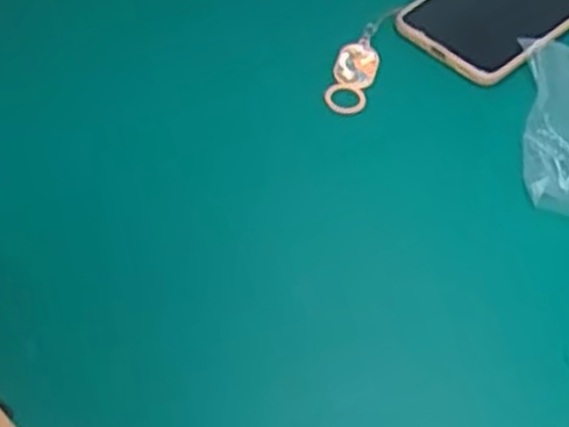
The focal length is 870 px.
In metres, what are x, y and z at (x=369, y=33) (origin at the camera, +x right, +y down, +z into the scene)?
(0.053, -0.113, 0.548)

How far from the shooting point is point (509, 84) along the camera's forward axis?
1.742 feet

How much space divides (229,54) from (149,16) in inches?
2.33

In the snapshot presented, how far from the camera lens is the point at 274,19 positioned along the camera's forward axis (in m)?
0.562

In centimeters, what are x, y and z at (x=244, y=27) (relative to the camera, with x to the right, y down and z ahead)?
(-2.6, -12.3, 57.1)

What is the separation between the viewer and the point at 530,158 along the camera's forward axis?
1.621ft

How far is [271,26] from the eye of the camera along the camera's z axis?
564 mm

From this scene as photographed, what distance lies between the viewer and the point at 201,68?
23.37 inches

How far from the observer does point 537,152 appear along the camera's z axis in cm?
49.5

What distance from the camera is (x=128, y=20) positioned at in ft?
1.886

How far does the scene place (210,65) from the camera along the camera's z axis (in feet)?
1.941

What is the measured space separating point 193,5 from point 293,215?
169mm

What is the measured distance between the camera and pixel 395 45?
0.551 metres

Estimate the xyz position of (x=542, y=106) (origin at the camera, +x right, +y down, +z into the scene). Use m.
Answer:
(0.151, -0.063, 0.522)
